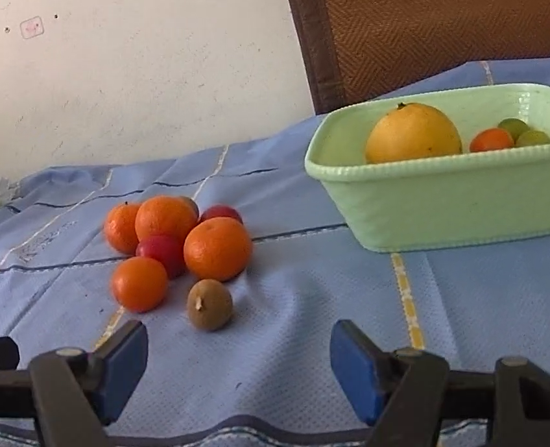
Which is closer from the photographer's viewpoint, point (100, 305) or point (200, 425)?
point (200, 425)

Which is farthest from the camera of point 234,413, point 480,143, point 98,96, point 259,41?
point 98,96

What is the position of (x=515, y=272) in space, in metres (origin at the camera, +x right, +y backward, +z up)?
(0.114, -0.208, -0.023)

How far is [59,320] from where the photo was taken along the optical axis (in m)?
0.258

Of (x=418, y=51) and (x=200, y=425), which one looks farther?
(x=418, y=51)

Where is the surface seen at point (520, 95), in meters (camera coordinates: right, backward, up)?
(0.191, -0.330, 0.097)

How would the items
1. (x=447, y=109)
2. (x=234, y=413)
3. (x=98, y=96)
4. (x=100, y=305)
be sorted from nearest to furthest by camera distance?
(x=234, y=413) → (x=100, y=305) → (x=447, y=109) → (x=98, y=96)

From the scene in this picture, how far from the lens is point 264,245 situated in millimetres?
292

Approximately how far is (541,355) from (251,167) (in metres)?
0.356

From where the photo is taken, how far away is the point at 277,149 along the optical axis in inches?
19.36

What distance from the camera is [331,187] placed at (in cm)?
23.5

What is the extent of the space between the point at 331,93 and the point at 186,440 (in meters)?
0.425

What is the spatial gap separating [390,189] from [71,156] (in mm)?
492

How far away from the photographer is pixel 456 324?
0.616 ft

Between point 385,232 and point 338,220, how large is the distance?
64 millimetres

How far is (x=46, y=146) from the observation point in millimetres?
587

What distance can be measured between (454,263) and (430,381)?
0.158 meters

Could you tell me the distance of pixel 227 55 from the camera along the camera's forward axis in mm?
521

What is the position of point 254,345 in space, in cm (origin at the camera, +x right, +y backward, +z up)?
(-0.8, -20.4, -5.2)

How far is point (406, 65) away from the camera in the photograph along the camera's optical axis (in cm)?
49.0

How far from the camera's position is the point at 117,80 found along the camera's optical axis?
0.544 meters

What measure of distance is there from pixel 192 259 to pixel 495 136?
212mm

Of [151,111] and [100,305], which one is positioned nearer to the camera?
[100,305]
